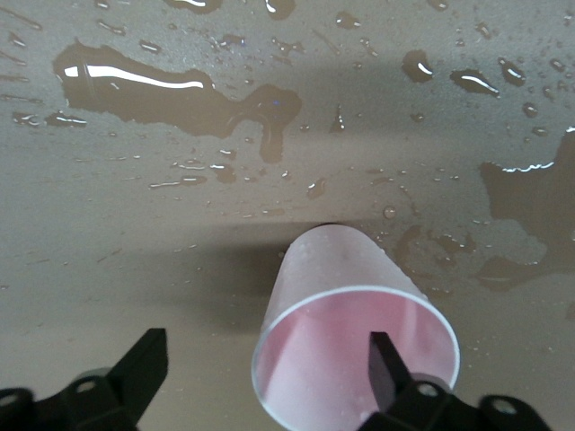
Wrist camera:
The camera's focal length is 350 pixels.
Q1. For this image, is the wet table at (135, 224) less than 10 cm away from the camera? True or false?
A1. False.

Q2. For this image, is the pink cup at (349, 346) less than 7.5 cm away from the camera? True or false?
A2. False.

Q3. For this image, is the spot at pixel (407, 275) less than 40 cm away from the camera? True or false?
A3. True.

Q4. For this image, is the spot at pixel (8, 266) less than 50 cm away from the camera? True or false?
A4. True.

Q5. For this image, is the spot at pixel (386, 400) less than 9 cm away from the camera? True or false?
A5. False.

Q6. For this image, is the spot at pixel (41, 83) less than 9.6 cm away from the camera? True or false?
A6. False.

